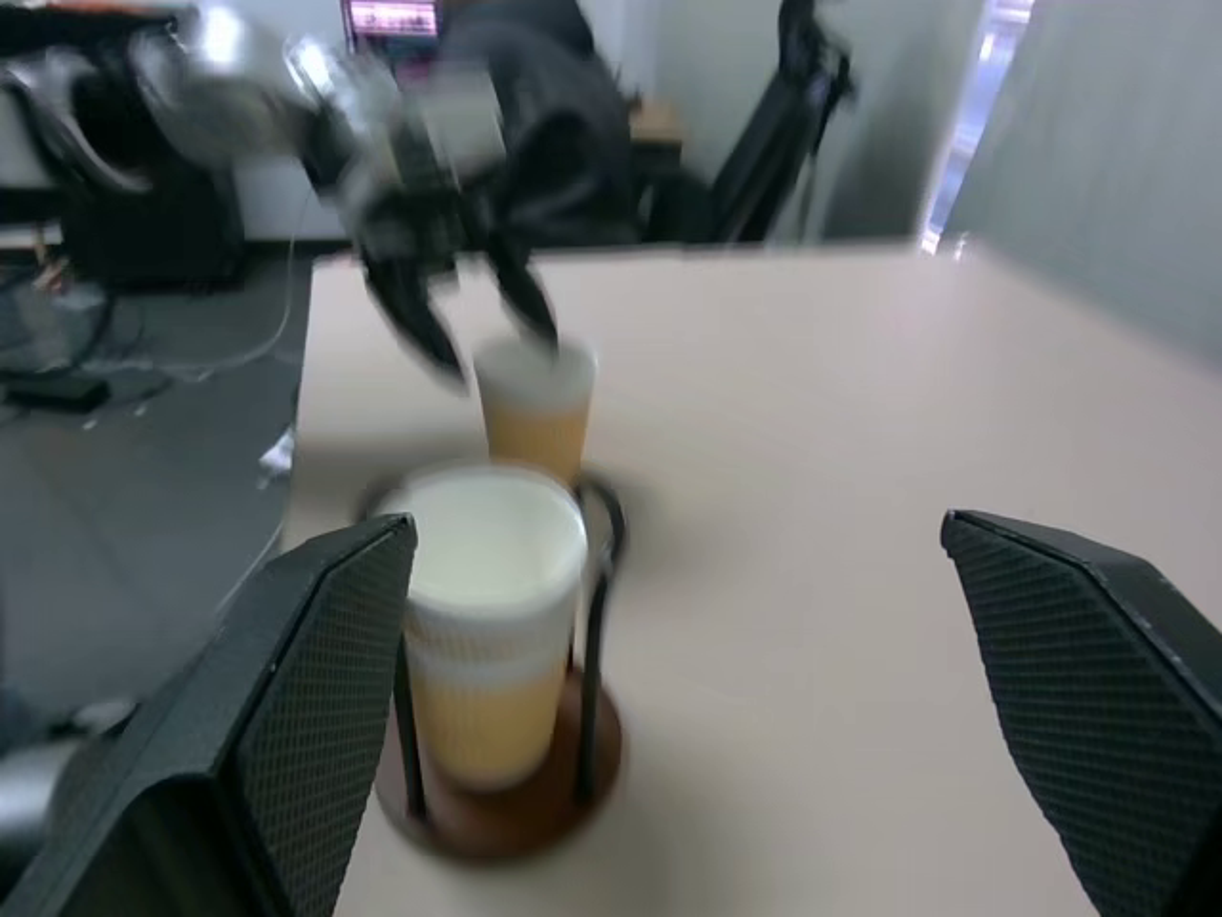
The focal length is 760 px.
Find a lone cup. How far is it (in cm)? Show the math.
Location: (535, 411)
Edge pixels: (482, 404), (589, 414)
Size in pixels = sqrt((589 - 482)^2 + (414 - 404)^2) = 107 px
True size ≈ 5.9 cm
Depth = focal length * true size / size in pixels = 760 * 5.9 / 107 = 41.9 cm
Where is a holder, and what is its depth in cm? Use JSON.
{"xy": [501, 803], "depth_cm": 28.6}
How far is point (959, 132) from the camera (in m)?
1.147
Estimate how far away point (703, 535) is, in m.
0.433
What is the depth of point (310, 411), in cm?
53.5
